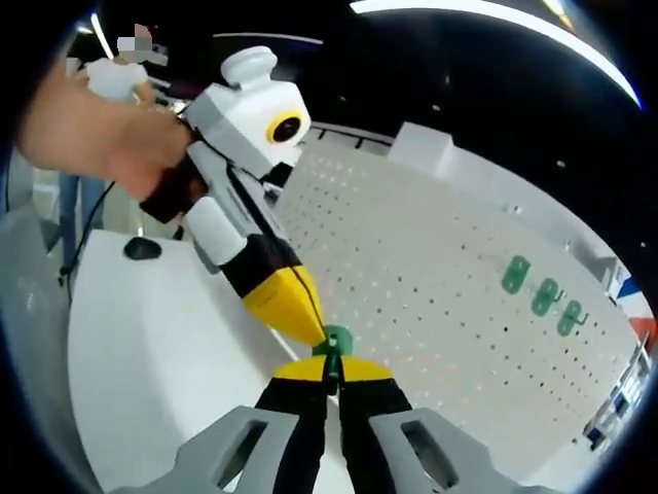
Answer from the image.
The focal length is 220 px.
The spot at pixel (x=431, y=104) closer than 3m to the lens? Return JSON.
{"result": true}
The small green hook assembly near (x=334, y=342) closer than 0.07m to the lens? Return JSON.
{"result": false}
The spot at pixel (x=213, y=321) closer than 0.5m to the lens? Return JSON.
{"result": true}
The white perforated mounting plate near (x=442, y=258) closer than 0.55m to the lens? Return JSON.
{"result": true}
